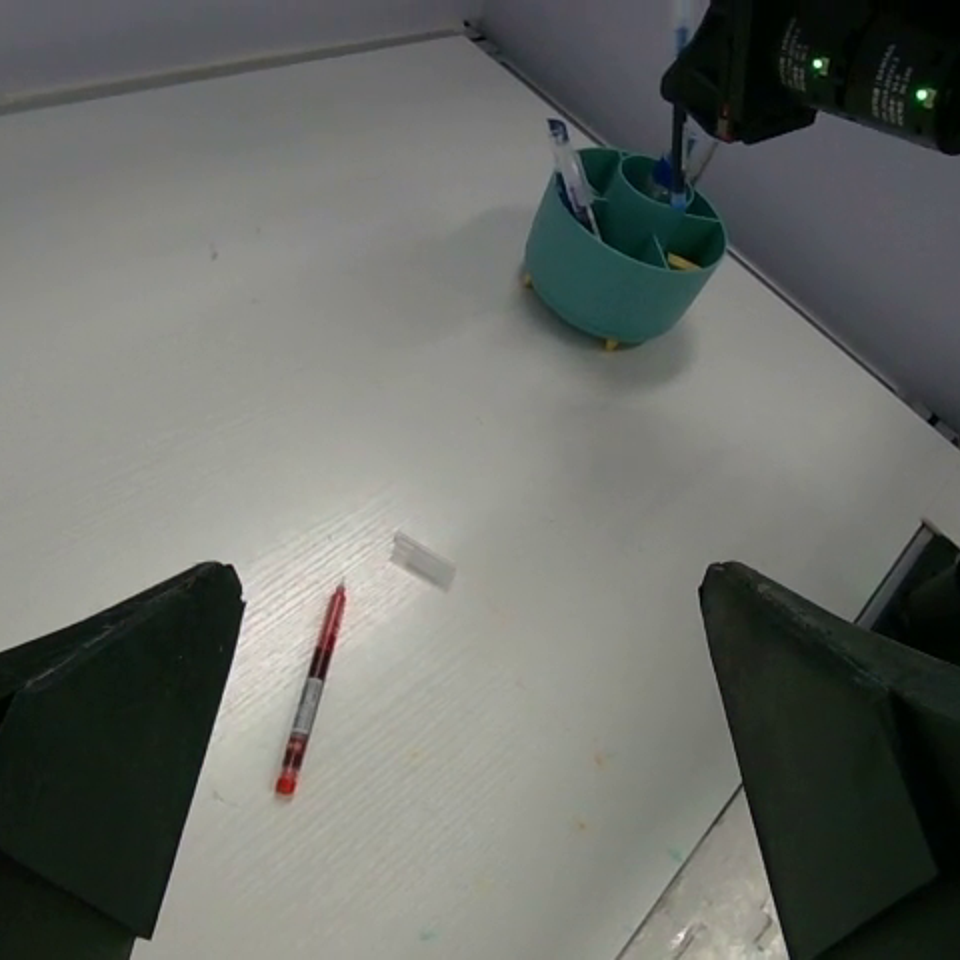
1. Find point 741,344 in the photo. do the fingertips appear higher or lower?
lower
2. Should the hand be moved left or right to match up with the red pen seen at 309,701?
left
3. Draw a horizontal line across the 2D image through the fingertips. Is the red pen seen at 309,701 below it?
yes
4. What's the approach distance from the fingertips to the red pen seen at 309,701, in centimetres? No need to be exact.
9
